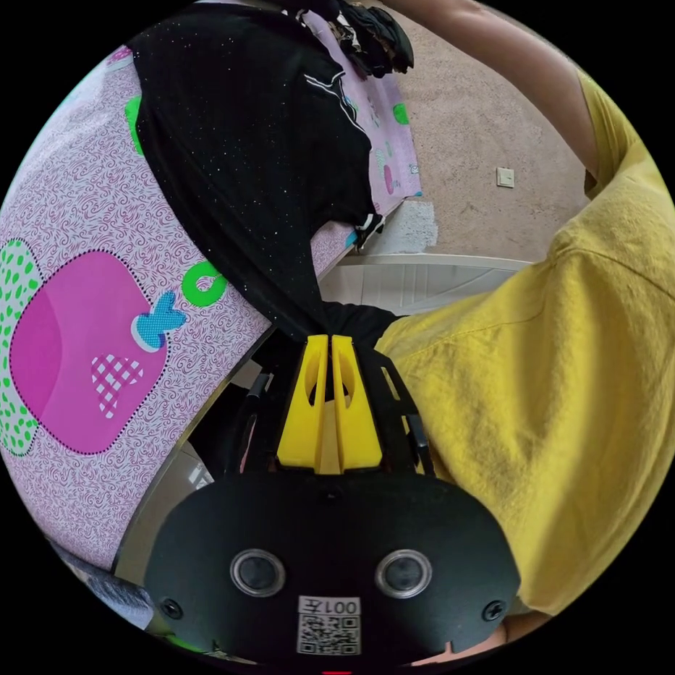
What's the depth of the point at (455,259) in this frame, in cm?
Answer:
Approx. 113.8 cm.
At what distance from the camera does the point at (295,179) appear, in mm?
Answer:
Approx. 225 mm.
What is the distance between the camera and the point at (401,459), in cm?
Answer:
Approx. 6.0 cm.
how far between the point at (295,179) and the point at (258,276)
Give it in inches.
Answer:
Approx. 6.1 in.
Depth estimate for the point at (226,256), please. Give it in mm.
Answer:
Approx. 176 mm.
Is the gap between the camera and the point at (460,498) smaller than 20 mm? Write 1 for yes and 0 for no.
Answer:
0
